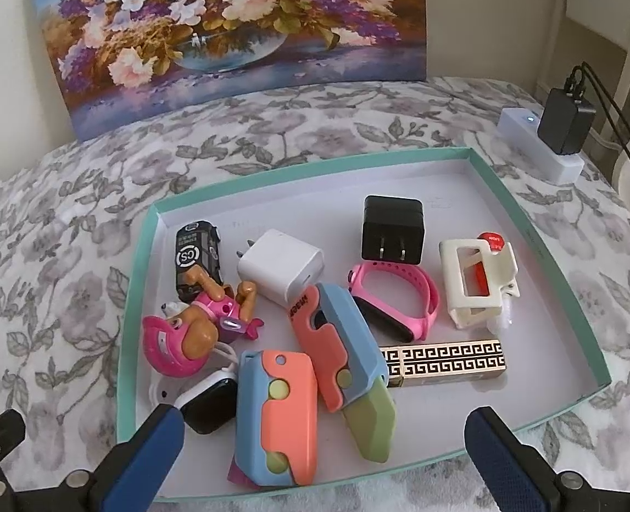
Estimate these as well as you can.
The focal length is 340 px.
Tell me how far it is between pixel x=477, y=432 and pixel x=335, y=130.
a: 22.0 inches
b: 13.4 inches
b
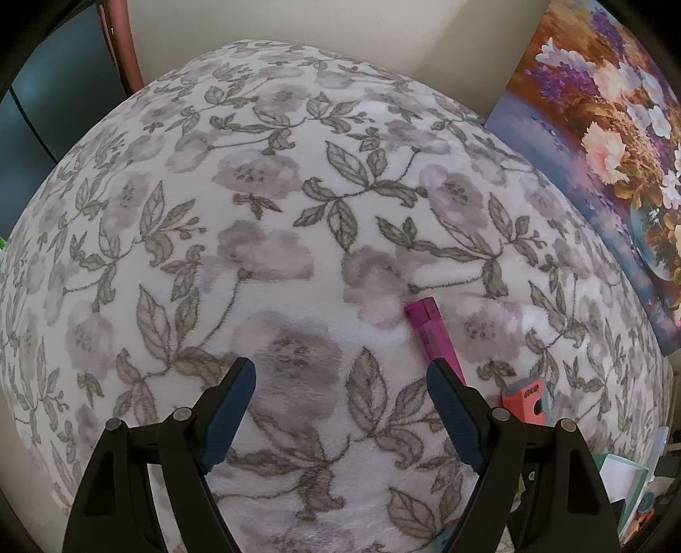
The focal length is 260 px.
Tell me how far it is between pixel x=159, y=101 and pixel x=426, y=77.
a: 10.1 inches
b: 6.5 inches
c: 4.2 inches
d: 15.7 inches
d
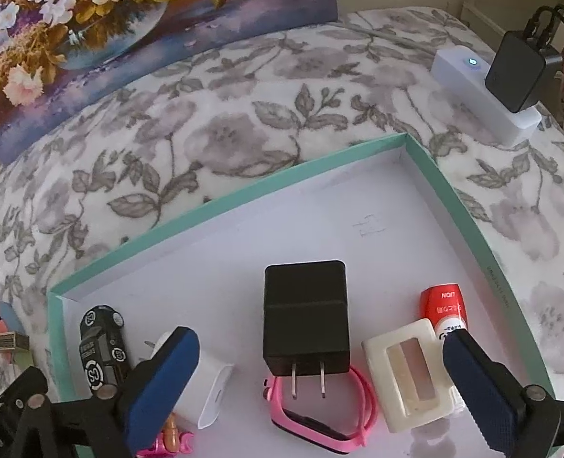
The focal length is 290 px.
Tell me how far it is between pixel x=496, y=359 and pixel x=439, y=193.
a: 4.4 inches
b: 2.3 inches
a
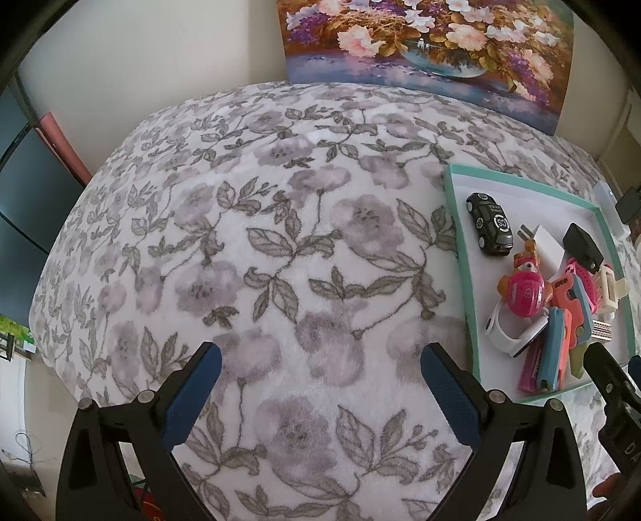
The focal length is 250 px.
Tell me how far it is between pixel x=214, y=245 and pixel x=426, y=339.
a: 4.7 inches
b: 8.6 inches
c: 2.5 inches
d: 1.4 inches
b
